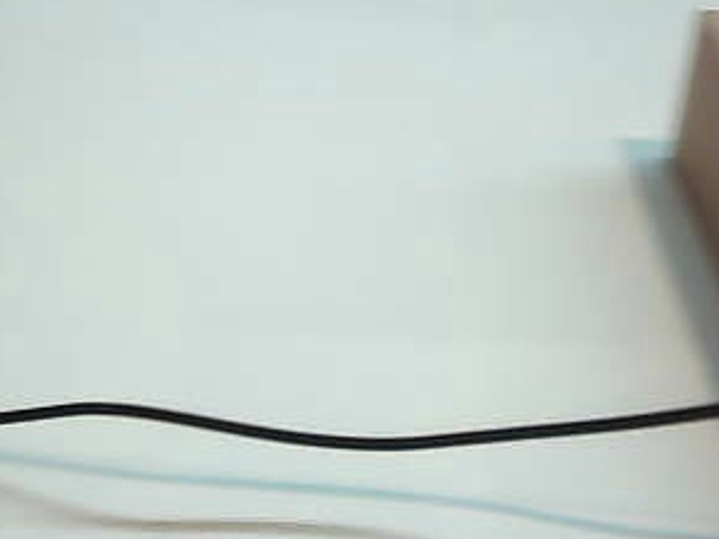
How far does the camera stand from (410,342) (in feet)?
1.20

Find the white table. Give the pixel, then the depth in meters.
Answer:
(171, 159), 0.459 meters

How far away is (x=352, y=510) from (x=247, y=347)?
0.07m

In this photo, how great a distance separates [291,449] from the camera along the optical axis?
0.33 meters

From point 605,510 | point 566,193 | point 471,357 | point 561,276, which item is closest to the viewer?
point 605,510

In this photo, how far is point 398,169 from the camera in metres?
0.46

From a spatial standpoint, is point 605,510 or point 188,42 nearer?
point 605,510

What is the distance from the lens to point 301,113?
0.50 meters

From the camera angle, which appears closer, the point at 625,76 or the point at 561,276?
the point at 561,276

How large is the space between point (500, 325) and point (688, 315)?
0.204 ft

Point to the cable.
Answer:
(174, 418)

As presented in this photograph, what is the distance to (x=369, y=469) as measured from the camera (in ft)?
1.05

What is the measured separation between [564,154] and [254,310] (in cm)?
16.6

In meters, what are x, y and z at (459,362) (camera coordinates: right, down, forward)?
(0.031, 0.029, 0.360)

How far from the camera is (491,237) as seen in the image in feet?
1.38

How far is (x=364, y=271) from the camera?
399mm

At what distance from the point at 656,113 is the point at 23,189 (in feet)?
0.91

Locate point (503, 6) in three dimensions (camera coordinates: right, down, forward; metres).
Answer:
(0.079, -0.144, 0.607)

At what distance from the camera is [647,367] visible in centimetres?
36.2
